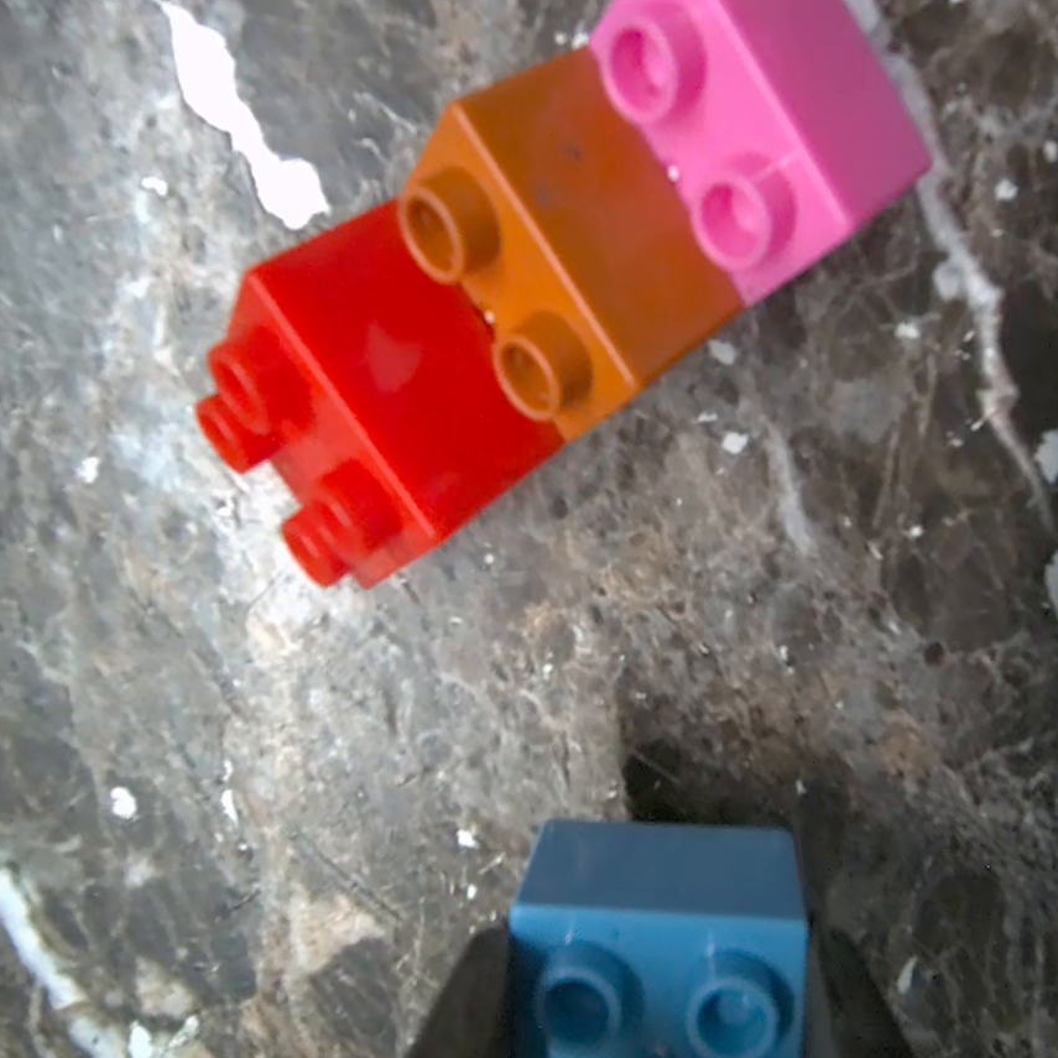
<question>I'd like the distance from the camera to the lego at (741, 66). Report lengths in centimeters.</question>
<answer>approx. 7.9 cm</answer>
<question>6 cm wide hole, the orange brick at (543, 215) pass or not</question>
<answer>yes</answer>
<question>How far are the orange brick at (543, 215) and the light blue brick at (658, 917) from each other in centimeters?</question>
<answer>approx. 6.8 cm</answer>
